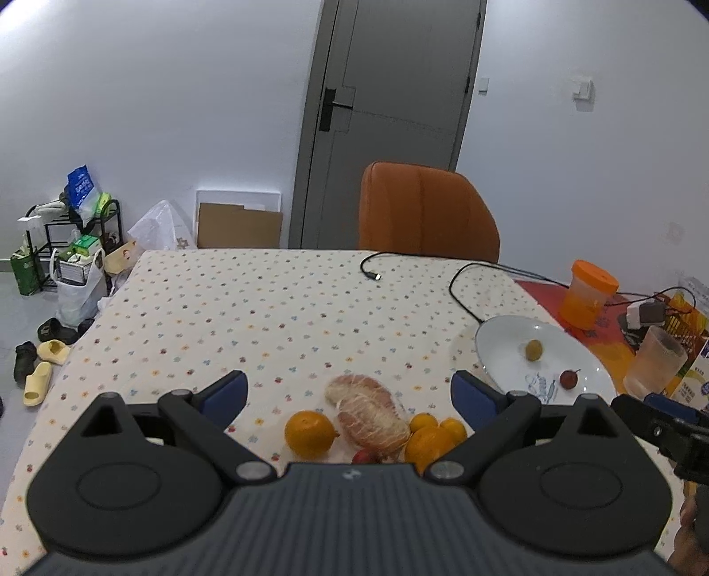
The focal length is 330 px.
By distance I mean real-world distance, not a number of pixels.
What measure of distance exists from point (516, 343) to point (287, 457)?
322 millimetres

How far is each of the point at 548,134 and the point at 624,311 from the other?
31.20 inches

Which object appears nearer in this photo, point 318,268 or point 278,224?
point 318,268

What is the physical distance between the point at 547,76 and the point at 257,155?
1404 millimetres

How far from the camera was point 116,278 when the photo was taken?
1387 mm

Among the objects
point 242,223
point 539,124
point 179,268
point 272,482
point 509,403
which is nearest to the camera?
point 272,482

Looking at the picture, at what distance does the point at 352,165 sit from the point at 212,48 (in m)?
0.977

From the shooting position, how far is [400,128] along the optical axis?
1562mm

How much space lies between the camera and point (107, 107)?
1.149 metres

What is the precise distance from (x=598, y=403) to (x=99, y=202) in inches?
75.44

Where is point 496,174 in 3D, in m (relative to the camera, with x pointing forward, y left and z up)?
(1.380, -0.684, 0.581)

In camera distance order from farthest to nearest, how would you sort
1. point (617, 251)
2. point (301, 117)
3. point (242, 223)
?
point (242, 223) → point (301, 117) → point (617, 251)

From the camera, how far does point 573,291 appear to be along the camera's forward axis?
508 millimetres

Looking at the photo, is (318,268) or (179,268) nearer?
(179,268)

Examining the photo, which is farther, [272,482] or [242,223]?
[242,223]

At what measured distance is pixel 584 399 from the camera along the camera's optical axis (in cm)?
8.0

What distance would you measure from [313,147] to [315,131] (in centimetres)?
8.6

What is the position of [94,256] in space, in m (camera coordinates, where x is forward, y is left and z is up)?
(1.199, 1.207, 0.191)

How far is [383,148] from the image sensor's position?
1608 mm

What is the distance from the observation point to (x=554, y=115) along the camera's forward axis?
3.189 ft

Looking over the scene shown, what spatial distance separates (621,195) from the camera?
0.737 meters

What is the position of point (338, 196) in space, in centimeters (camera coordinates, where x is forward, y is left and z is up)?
(169.6, 7.0, 53.6)

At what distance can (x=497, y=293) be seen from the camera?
563 millimetres
